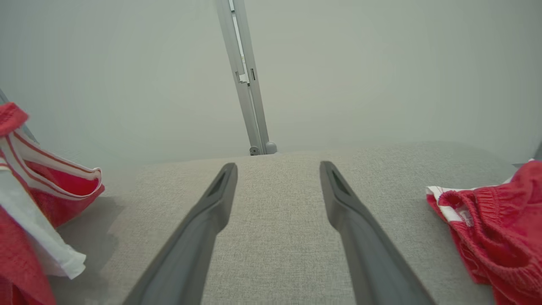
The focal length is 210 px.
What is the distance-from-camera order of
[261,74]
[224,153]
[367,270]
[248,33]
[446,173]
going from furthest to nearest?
[224,153] > [261,74] > [248,33] > [446,173] > [367,270]

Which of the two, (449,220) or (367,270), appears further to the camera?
(449,220)

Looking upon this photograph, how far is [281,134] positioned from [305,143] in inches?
3.65

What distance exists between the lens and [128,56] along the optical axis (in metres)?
0.66

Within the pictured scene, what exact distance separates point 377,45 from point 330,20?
15.1cm

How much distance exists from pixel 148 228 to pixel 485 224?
15.74 inches

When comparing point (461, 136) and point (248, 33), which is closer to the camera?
point (248, 33)

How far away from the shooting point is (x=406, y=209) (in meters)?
0.26

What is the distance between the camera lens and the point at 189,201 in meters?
0.34

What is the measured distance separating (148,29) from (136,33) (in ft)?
0.15

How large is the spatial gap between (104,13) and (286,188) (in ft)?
2.50

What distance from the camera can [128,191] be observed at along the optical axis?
1.313ft

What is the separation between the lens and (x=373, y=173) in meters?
0.34

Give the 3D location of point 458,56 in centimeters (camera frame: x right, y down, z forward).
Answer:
(52.4, -26.7, 56.5)

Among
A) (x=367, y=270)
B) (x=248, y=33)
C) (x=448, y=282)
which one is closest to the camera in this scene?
(x=367, y=270)

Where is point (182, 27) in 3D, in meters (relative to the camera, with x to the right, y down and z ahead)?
(-0.260, -0.366, 0.603)

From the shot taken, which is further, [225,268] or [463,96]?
[463,96]

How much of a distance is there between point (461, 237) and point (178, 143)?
2.713 feet

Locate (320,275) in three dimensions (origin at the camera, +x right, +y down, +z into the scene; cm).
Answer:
(5.0, 12.5, 21.0)

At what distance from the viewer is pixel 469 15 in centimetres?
51.4

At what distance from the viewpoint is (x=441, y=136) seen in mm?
684

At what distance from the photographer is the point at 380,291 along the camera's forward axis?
54 millimetres

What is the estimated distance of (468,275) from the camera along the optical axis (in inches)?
7.33
